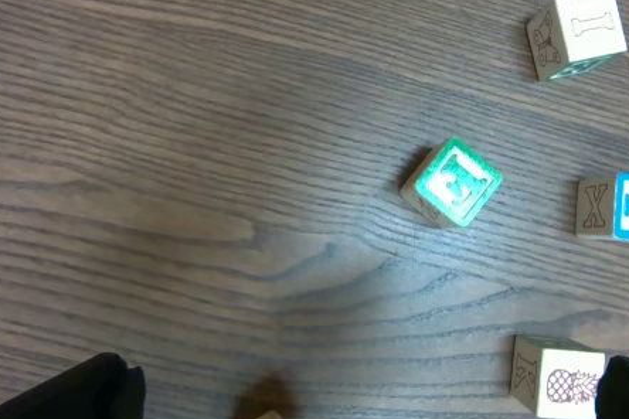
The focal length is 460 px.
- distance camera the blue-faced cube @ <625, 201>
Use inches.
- Around 8.2 inches.
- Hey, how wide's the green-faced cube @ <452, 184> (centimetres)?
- 3.3 centimetres, roughly.
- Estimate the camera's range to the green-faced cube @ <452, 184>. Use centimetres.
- Around 20.2 centimetres.
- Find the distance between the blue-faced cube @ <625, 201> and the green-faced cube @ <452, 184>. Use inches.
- It comes to 3.2 inches.
